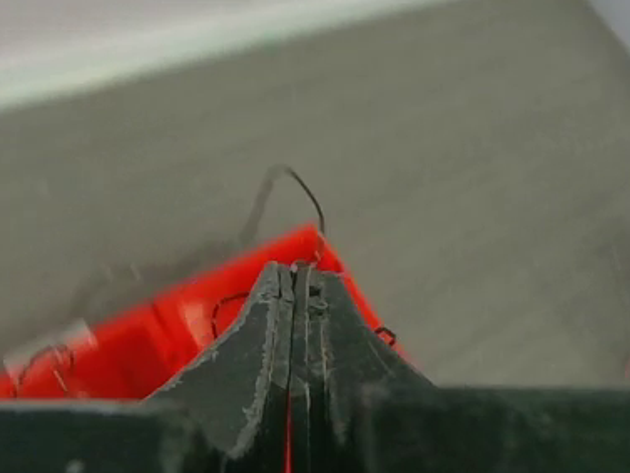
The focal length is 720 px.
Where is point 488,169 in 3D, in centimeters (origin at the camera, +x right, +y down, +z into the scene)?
(16.1, -6.3, 66.7)

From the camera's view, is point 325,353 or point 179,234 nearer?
point 325,353

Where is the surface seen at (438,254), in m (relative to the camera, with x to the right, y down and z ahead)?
(0.102, 0.014, 0.600)

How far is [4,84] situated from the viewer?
0.527 m

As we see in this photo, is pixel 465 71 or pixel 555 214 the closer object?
pixel 555 214

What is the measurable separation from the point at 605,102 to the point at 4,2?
611 millimetres

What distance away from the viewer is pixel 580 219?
68.1 centimetres

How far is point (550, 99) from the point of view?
29.48 inches

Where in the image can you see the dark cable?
(318,204)

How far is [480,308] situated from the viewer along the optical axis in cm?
59.0

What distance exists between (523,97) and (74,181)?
17.94 inches

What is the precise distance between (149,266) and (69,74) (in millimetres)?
171

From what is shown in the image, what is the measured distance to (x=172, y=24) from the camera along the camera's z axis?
23.30 inches

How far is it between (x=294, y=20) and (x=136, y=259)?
0.289m

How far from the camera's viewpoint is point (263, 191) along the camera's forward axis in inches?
22.26

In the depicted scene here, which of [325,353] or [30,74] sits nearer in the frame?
[325,353]

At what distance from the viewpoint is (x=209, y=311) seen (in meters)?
0.411

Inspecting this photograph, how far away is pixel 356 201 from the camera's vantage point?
0.594 m
